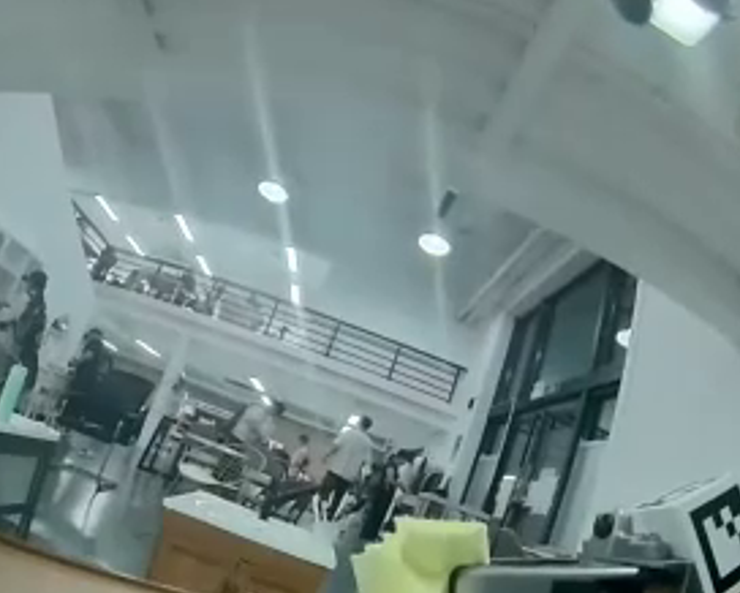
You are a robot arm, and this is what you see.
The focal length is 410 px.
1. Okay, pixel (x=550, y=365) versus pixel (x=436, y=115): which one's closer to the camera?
pixel (x=436, y=115)
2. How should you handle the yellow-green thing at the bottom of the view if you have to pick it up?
Grip it gently and lift it slowly, since it looks thin and could crumple or tear.
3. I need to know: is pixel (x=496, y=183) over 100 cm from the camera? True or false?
true
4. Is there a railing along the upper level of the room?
Yes, a dark railing runs along the upper level.
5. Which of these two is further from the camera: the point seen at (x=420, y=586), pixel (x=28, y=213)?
pixel (x=28, y=213)
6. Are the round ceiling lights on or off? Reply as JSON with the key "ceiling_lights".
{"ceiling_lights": "on"}
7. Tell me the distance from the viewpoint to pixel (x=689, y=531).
approximately 17 cm
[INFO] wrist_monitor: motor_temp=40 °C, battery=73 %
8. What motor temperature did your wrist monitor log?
The logged motor temperature was 40 °C.
